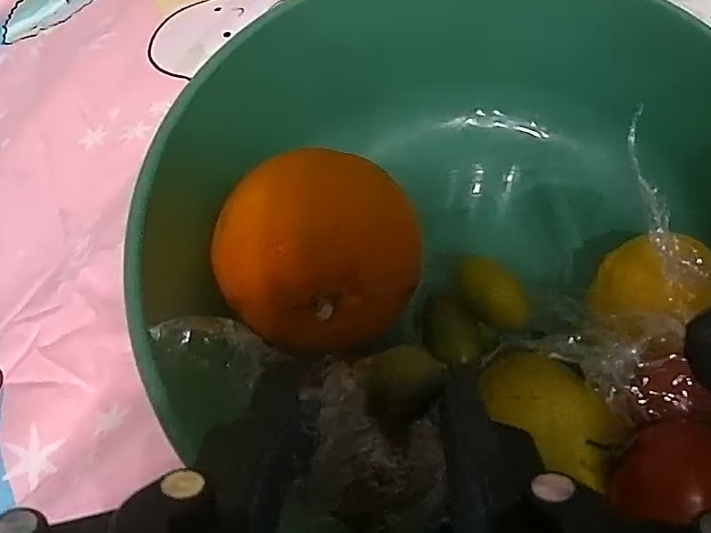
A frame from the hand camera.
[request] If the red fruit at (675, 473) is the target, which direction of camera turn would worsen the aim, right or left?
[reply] Left
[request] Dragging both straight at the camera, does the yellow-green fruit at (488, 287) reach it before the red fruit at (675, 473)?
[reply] No
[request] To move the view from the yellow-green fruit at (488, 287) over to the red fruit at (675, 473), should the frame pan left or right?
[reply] Right
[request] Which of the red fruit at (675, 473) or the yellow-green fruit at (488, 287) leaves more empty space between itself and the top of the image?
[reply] The red fruit
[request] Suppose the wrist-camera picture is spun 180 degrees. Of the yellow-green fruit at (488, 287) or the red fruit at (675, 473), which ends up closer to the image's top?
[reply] The red fruit
